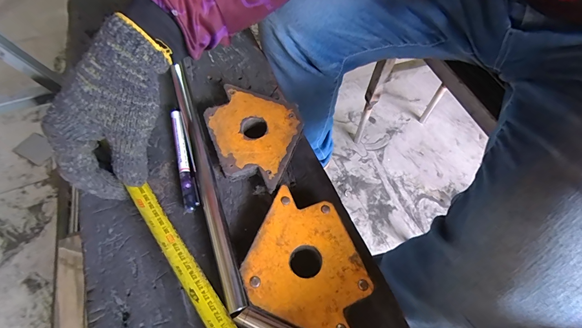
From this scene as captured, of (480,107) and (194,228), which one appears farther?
(480,107)

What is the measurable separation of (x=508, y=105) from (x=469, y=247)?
192 mm

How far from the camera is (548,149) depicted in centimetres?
21.7

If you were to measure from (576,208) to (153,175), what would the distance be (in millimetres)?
345

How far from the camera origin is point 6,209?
0.681 metres

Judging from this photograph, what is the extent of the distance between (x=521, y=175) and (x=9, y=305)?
33.77 inches

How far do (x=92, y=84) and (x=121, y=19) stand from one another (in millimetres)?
58

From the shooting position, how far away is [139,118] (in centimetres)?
25.1

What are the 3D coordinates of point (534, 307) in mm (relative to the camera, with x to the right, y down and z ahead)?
(148, 87, 178)

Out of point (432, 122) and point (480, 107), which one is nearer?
point (480, 107)

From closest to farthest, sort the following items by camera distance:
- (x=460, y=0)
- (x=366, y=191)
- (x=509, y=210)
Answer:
1. (x=509, y=210)
2. (x=460, y=0)
3. (x=366, y=191)

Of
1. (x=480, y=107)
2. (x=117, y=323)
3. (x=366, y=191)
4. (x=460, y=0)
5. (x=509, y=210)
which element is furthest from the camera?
(x=366, y=191)

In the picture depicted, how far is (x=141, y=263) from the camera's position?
0.871ft

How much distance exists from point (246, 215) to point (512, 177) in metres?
0.228

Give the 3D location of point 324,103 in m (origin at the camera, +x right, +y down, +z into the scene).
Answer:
(0.057, -0.104, 0.502)

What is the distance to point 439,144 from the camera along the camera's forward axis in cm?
84.8

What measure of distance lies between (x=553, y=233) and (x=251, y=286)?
0.214 metres

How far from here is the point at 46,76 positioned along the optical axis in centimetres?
53.2

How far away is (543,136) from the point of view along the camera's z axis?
23.4 centimetres

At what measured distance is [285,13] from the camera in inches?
13.46

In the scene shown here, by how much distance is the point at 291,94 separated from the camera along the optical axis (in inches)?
18.44

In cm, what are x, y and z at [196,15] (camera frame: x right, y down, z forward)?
(-8.4, -13.1, 26.1)

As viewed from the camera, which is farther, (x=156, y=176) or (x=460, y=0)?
(x=460, y=0)
